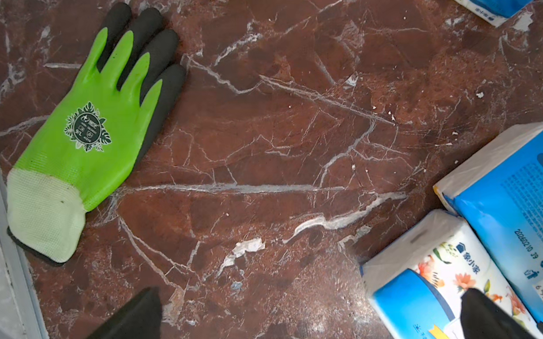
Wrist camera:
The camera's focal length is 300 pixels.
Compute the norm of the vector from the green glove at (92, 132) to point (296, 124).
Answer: It's about 195mm.
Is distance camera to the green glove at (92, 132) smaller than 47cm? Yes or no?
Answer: yes
